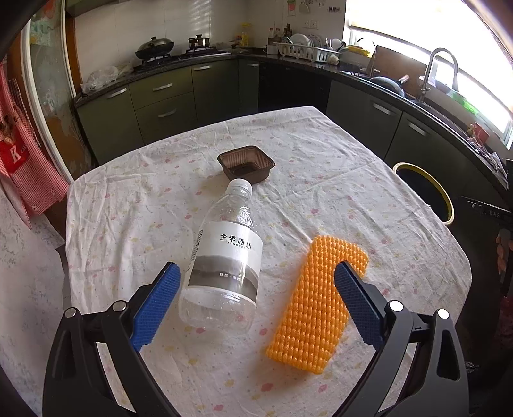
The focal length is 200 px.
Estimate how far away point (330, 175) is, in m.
0.307
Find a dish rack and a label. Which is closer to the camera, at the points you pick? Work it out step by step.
Dish rack: pixel (314, 54), depth: about 95.7 cm
Label: pixel (227, 254), depth: about 15.5 cm
Comparison: 15.5 < 95.7
Closer: label
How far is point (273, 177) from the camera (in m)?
0.302
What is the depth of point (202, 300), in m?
0.133
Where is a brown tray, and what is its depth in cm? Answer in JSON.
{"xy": [246, 162], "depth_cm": 31.4}
